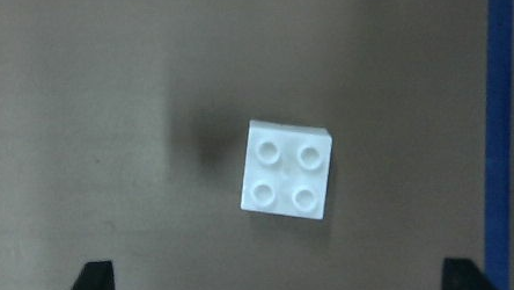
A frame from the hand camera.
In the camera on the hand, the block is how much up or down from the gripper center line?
Up 16 mm
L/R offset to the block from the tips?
Right 5 mm
